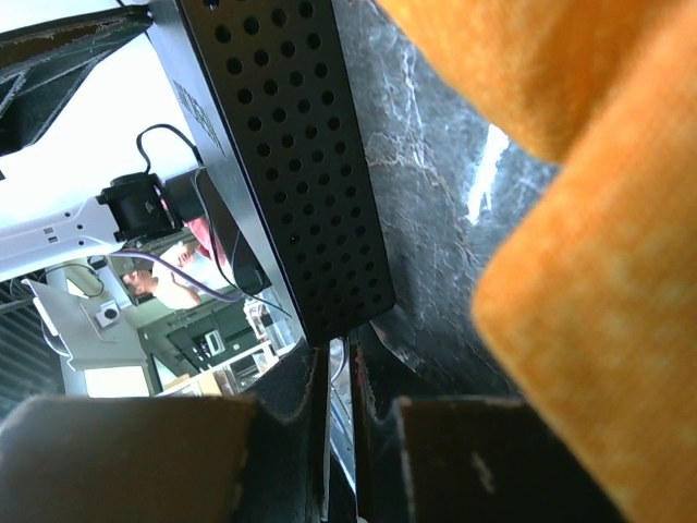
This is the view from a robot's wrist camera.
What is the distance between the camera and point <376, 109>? 75 millimeters
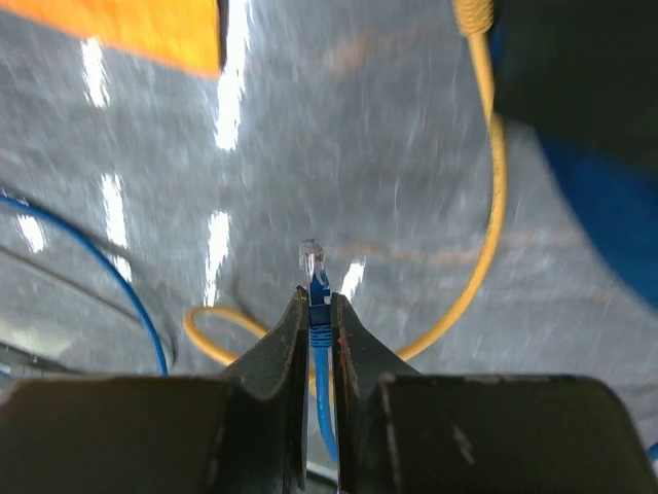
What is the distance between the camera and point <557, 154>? 161 millimeters
